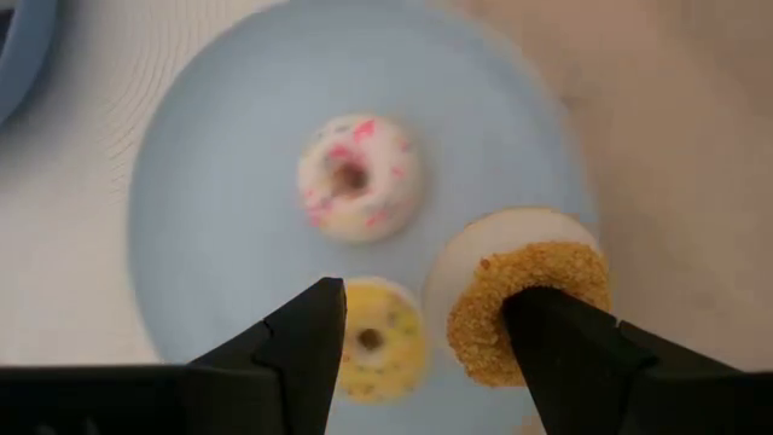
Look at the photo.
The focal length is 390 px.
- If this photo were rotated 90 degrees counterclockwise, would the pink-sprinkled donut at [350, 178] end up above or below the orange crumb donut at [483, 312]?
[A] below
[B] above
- [A] below
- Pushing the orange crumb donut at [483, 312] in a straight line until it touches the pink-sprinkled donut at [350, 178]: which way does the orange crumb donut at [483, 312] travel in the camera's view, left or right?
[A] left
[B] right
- [A] left
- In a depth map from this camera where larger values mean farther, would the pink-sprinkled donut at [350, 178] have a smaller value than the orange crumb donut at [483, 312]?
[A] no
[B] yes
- [A] no
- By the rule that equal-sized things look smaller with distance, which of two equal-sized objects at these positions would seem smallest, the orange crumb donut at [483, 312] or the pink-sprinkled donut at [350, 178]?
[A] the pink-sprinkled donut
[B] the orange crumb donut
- [A] the pink-sprinkled donut
